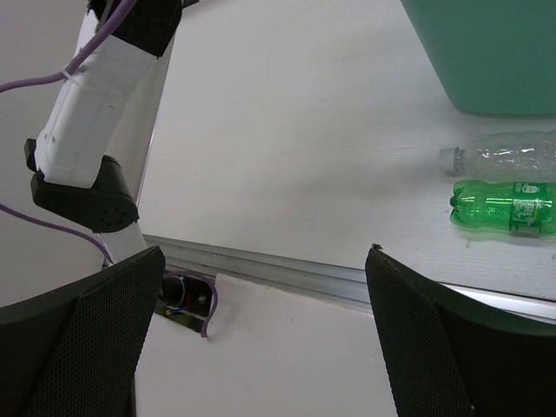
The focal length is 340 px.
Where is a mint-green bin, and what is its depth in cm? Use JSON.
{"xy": [491, 48], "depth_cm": 32.9}
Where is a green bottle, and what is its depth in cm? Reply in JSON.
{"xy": [518, 208], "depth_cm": 38.3}
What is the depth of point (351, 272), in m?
0.546
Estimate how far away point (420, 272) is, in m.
0.487
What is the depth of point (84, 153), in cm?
36.6
